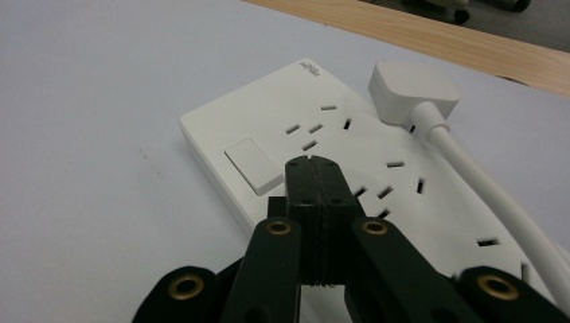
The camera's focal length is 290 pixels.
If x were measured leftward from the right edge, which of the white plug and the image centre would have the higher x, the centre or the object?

the centre

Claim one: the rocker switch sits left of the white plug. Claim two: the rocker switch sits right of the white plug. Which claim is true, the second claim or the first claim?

the first claim

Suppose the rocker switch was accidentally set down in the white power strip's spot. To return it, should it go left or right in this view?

left

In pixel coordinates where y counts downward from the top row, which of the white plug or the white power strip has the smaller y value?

the white plug

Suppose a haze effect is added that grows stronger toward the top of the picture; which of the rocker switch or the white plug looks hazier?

the white plug

